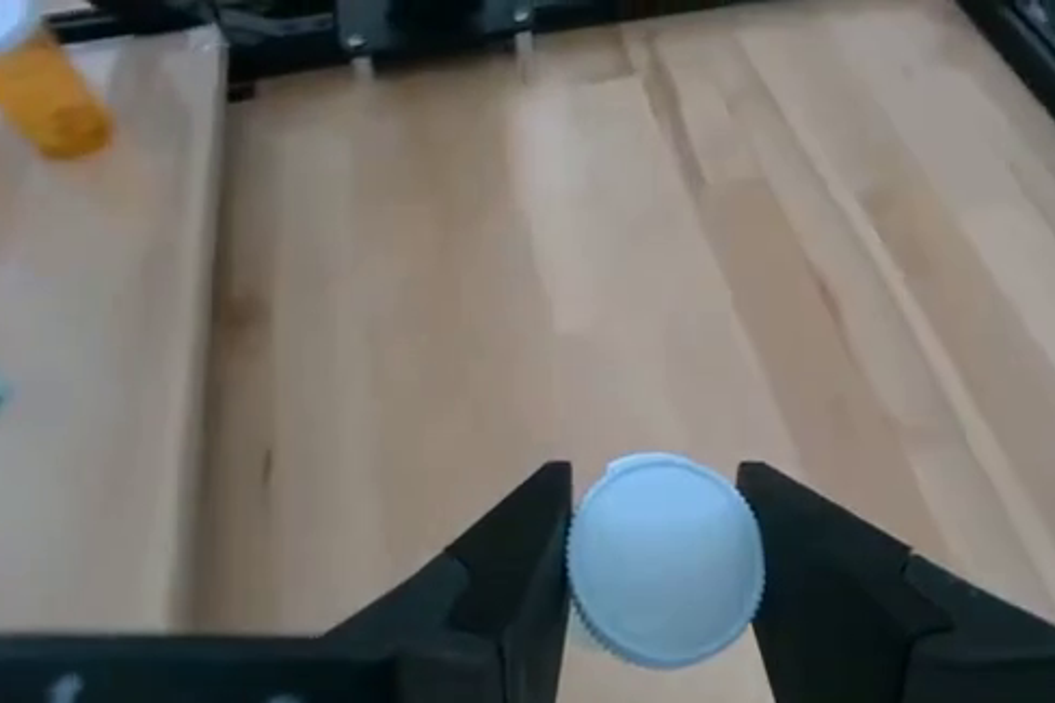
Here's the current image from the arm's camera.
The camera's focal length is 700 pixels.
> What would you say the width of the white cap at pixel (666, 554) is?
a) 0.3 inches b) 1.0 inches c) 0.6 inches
b)
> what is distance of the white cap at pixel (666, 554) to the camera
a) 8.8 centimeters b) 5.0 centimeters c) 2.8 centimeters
a)
